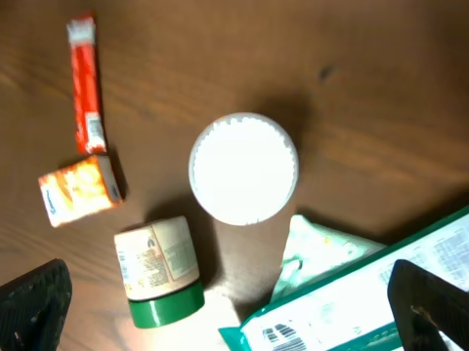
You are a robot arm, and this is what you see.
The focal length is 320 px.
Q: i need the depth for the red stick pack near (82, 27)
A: 0.349 m
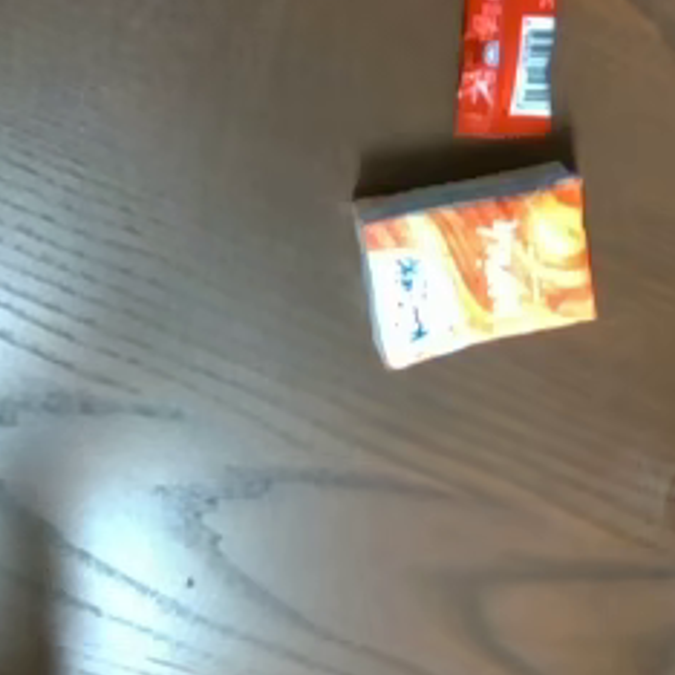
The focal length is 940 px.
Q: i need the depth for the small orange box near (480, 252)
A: 0.297 m
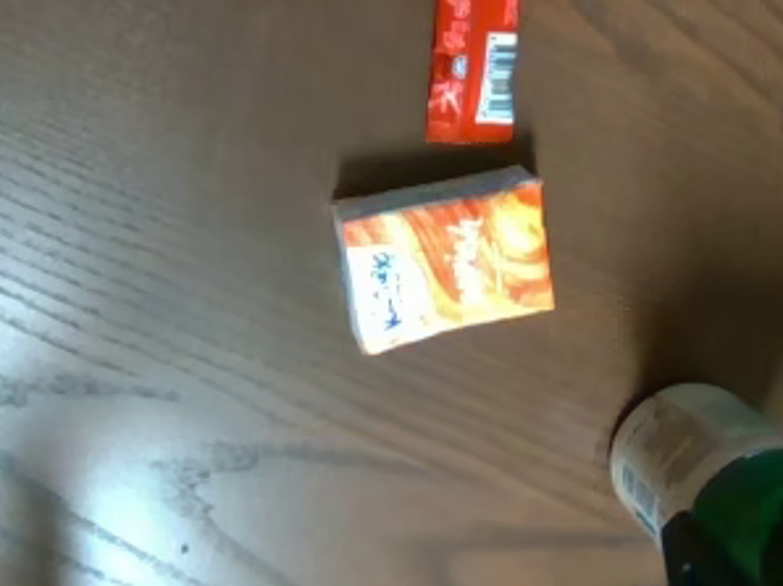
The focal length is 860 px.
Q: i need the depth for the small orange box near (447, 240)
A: 0.296 m
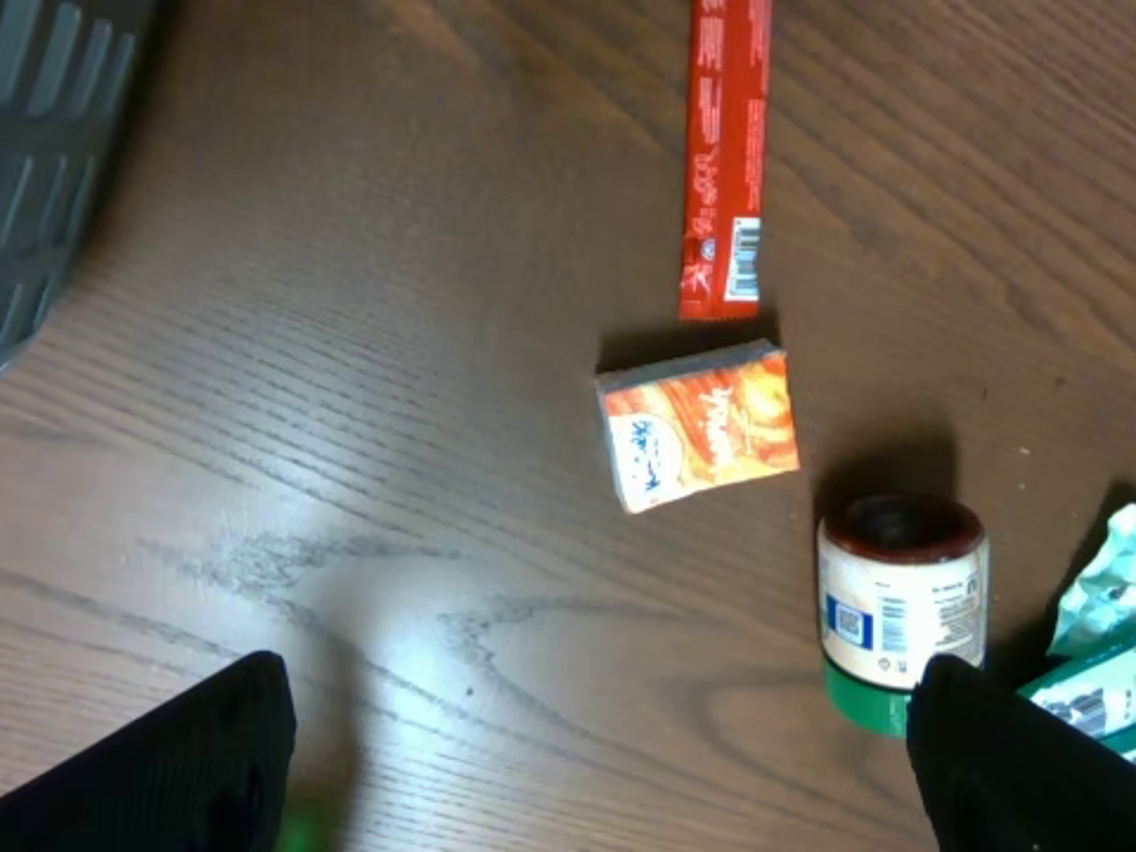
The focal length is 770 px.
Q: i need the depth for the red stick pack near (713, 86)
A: 0.284 m
